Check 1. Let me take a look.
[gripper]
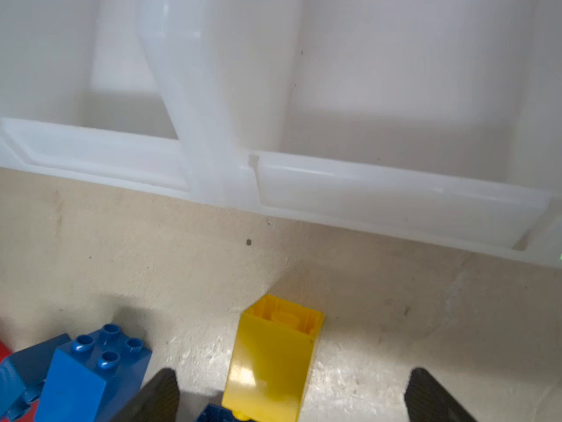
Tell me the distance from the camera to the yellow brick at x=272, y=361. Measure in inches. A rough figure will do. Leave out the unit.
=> 5
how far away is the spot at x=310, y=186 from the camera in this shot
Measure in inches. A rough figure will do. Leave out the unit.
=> 4
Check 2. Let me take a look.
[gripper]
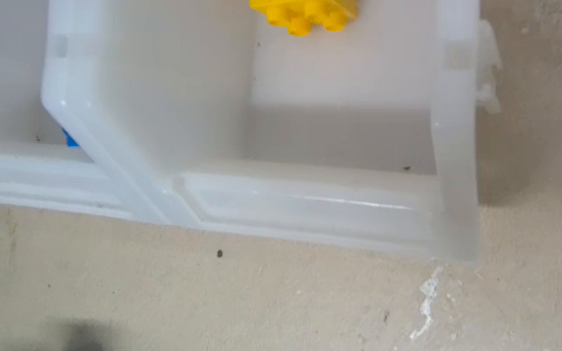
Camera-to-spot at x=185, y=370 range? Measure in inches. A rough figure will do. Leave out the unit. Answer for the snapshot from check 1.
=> 6
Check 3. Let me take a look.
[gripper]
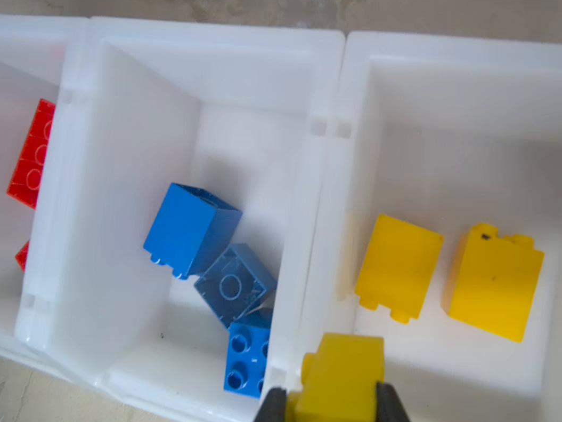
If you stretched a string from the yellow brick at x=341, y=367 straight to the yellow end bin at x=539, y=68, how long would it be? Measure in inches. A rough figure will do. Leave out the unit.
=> 4
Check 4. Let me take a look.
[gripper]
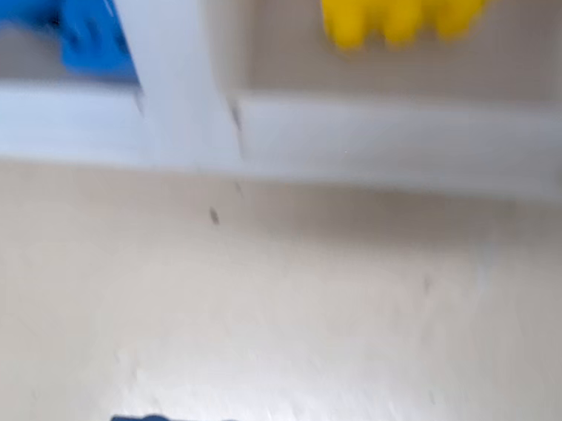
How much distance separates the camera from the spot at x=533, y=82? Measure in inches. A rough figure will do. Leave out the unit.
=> 7
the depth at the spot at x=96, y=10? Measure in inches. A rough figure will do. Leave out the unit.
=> 6
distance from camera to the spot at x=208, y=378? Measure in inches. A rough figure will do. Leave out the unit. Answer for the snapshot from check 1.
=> 6
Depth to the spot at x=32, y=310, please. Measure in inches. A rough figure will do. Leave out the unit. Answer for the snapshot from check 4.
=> 8
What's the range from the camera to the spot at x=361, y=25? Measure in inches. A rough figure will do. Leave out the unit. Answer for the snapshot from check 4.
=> 6
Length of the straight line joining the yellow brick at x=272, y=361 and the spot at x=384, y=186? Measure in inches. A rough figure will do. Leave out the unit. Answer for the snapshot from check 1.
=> 3
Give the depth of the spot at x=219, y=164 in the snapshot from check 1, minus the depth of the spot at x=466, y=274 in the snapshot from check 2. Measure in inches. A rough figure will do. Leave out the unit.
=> -3
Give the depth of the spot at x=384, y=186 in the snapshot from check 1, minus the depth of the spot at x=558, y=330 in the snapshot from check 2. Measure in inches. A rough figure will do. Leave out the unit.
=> -3
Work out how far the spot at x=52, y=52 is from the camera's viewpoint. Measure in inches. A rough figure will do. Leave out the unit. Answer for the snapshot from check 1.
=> 6
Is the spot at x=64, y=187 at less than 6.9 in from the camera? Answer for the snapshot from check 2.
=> No
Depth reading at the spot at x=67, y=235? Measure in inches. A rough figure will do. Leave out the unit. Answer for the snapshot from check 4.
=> 8
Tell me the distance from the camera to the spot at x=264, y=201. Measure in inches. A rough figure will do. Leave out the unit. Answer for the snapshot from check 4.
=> 8
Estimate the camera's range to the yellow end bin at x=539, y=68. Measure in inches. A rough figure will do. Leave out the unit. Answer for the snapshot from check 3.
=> 4
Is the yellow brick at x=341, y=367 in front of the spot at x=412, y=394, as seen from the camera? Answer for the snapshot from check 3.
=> Yes
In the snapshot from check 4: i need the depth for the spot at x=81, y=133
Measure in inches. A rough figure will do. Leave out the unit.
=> 6
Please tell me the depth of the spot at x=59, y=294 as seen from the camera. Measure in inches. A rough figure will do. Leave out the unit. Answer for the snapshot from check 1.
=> 7
